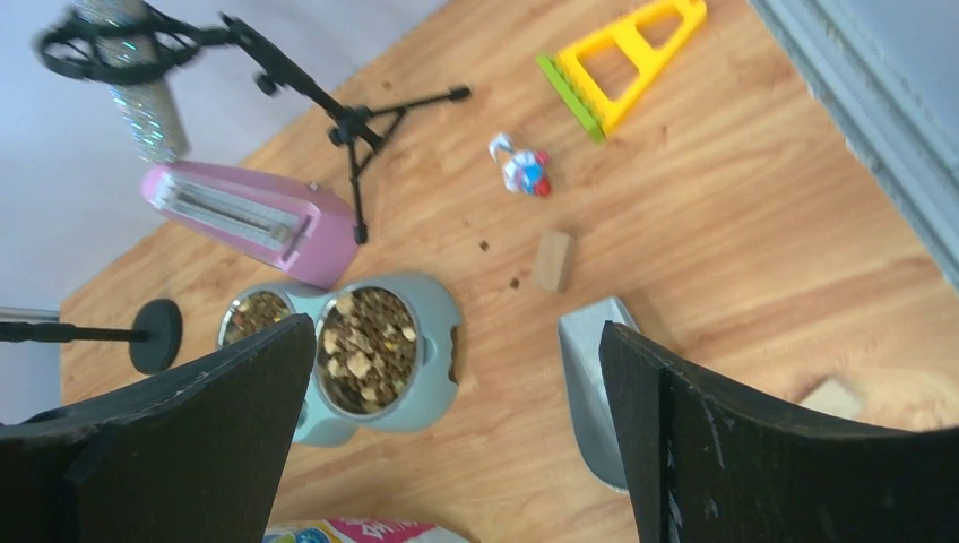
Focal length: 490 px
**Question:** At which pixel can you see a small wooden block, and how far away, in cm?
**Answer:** x=552, y=260, 41 centimeters

